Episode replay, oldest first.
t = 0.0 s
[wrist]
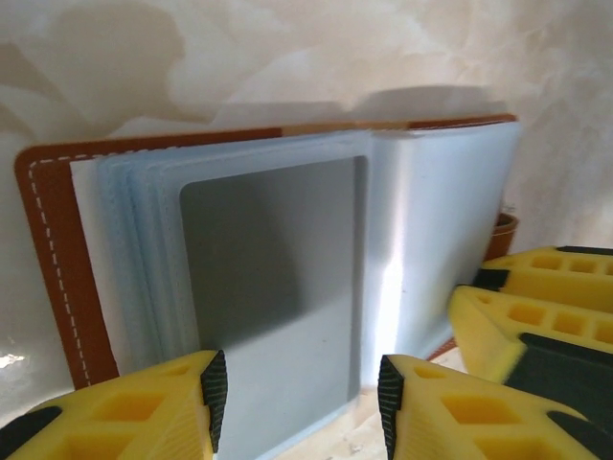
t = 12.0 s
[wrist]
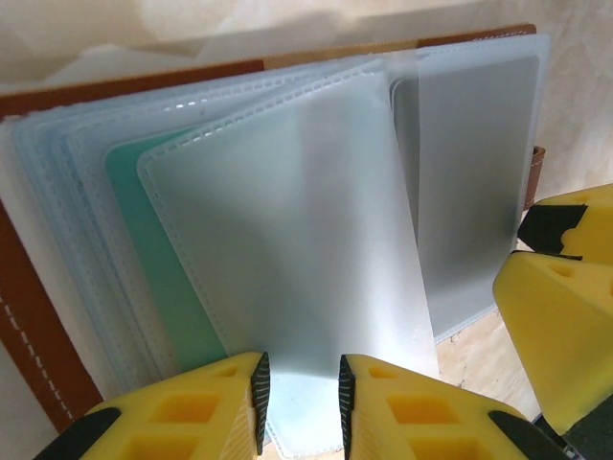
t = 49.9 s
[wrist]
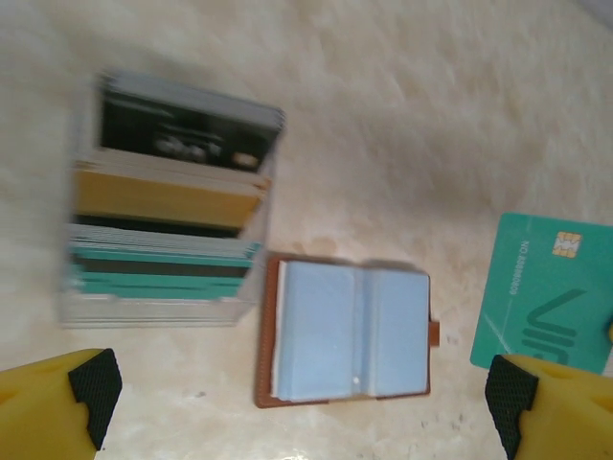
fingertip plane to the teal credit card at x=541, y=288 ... 7.0 centimeters.
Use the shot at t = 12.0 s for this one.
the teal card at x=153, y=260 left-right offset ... Left: 2.8 centimeters.
